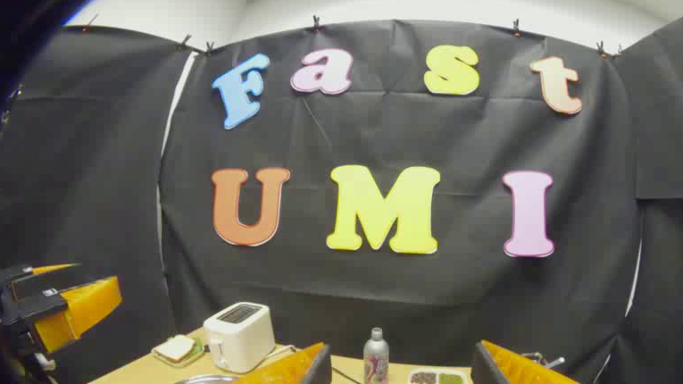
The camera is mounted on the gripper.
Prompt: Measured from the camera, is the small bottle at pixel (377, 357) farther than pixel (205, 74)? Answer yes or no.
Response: no

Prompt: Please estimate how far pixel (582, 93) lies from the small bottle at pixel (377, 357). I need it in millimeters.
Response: about 1264 millimeters

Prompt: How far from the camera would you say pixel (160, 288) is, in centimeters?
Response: about 106.9 centimeters

